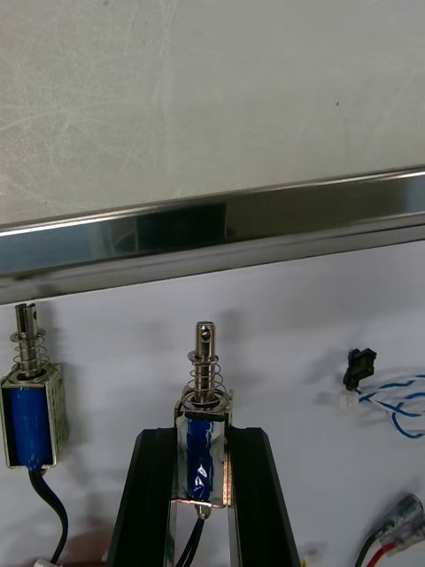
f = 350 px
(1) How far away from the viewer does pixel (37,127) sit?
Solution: About 10.2 centimeters.
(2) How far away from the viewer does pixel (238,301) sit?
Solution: About 11.6 centimeters.
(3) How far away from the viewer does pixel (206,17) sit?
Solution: About 10.0 centimeters.
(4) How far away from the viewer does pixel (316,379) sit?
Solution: About 12.4 centimeters.
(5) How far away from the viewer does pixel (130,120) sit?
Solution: About 10.4 centimeters.
